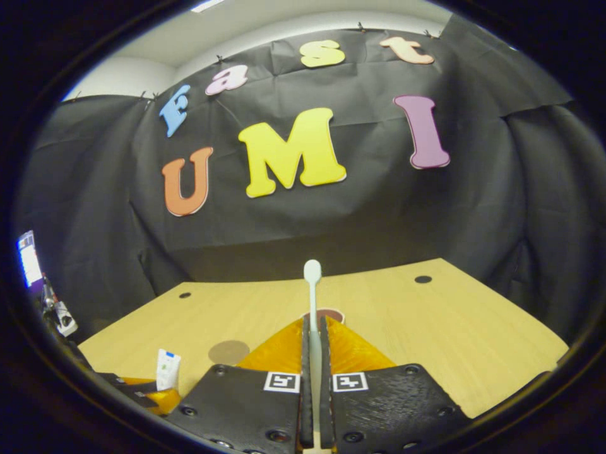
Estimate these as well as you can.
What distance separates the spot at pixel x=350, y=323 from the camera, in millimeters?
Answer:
~389mm.
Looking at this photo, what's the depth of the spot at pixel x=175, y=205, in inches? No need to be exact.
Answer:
~30in.
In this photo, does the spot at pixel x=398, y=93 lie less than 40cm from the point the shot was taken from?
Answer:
No.
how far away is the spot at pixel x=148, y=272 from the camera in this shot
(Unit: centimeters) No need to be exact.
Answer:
~73cm.
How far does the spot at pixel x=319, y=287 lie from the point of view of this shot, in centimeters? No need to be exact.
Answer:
~61cm.
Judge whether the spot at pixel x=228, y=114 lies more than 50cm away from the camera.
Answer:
Yes.
